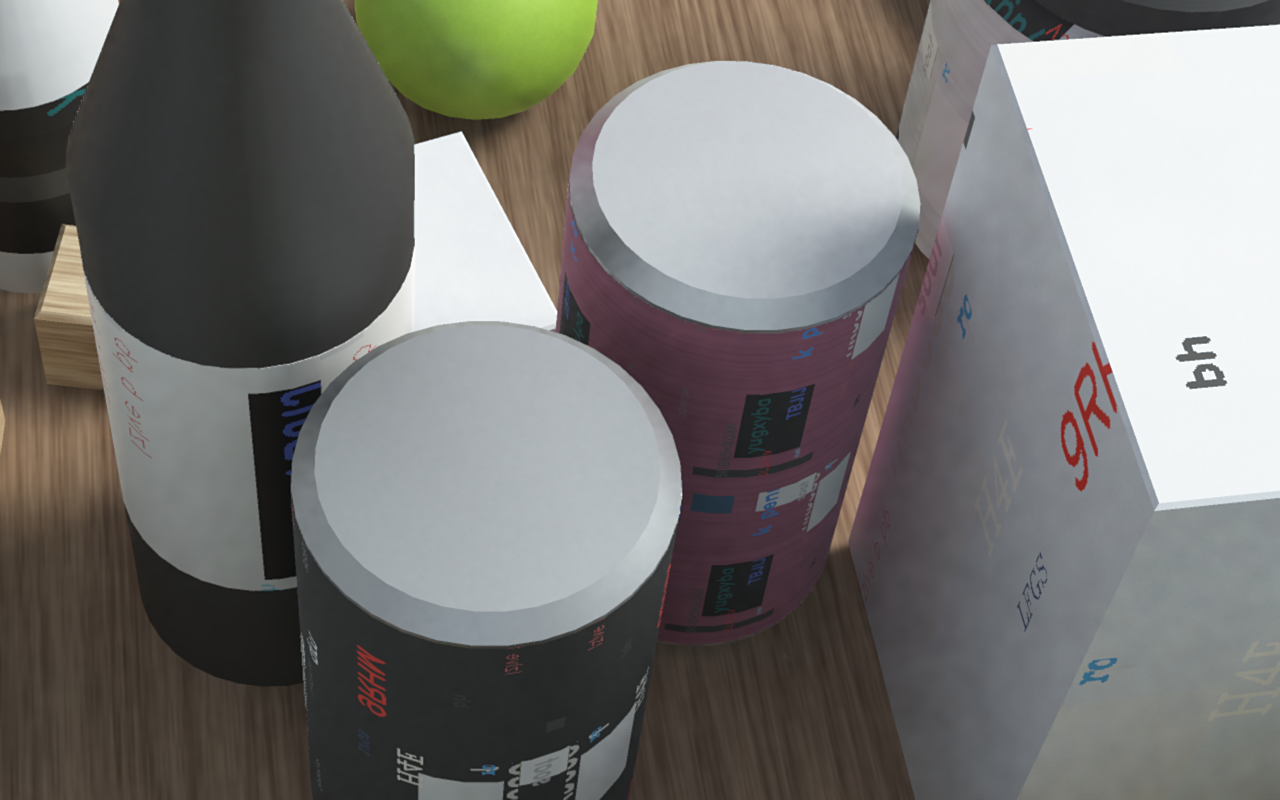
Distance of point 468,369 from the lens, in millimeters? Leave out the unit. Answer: 407
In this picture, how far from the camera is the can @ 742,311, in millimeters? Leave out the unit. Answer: 421
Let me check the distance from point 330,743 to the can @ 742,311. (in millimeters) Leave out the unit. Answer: 110
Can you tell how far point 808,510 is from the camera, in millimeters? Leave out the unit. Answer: 483
